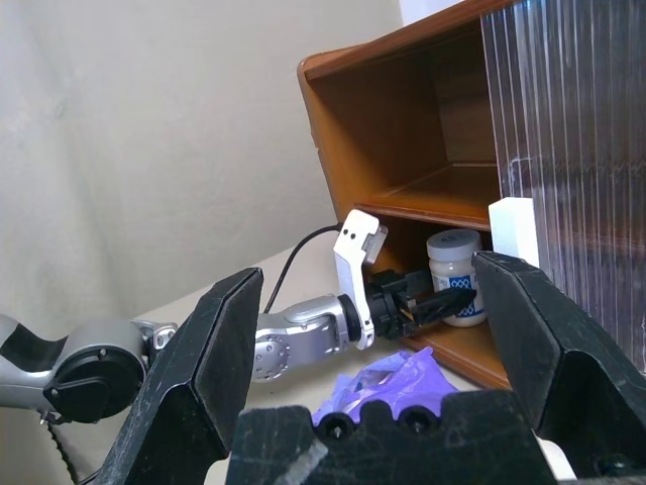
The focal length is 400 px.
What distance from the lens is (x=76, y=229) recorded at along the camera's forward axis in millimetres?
640

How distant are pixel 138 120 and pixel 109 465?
702mm

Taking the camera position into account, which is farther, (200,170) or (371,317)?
(200,170)

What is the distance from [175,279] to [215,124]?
0.972 feet

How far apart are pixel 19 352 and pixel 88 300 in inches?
17.55

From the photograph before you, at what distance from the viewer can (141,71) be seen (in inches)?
25.40

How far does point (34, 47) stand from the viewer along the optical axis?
0.566m

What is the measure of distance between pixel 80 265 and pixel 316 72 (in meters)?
0.540

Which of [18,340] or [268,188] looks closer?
[18,340]

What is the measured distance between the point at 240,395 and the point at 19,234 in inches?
26.74

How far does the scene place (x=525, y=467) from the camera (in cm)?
5.1

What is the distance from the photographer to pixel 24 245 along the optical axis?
23.68 inches

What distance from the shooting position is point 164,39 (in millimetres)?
649

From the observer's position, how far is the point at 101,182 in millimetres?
651

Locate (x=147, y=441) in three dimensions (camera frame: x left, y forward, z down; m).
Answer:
(0.026, 0.059, 0.030)

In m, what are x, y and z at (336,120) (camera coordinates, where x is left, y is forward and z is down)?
(-0.015, 0.365, -0.112)

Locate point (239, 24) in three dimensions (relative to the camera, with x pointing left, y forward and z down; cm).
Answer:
(14.2, 69.9, -38.6)

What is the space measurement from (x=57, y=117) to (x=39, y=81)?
0.053 meters

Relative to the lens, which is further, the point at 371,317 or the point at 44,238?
the point at 44,238

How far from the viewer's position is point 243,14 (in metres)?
0.697

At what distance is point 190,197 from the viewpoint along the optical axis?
728mm

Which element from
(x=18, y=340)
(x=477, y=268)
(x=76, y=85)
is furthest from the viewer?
(x=76, y=85)

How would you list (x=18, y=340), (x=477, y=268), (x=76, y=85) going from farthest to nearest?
(x=76, y=85)
(x=18, y=340)
(x=477, y=268)
